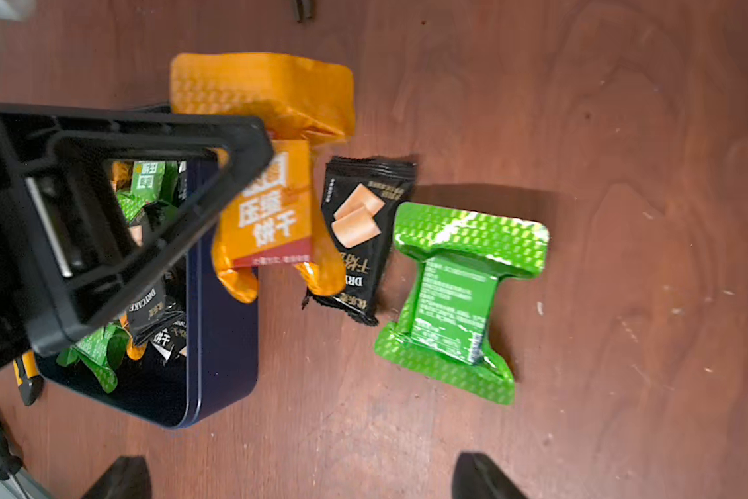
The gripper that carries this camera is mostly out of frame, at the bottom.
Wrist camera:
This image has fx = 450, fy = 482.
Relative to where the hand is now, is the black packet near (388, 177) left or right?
right

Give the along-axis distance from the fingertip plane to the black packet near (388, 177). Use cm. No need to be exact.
16

